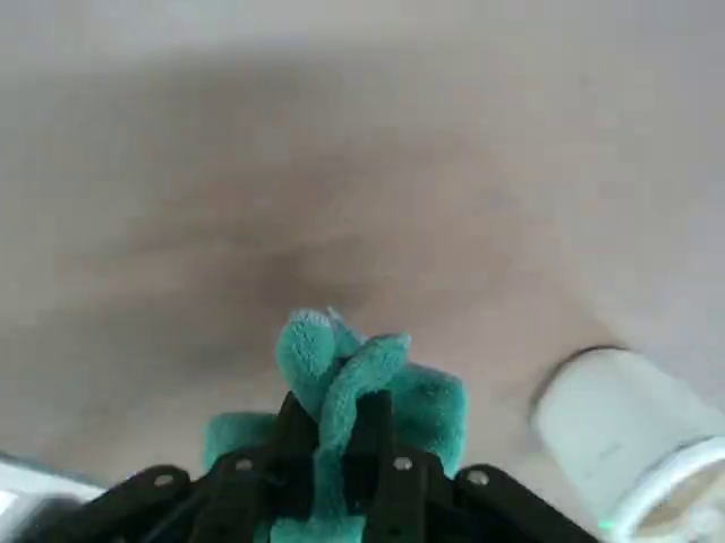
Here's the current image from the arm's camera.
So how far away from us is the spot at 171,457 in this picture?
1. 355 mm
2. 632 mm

1. 355 mm

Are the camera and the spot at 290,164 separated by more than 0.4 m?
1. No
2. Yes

1. No

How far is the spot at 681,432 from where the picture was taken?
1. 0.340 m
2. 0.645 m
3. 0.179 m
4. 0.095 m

1. 0.340 m

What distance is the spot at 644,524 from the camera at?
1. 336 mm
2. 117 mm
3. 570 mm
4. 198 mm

1. 336 mm

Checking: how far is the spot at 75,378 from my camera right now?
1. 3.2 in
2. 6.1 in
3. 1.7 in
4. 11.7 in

4. 11.7 in

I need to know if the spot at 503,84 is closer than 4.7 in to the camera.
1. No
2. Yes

1. No

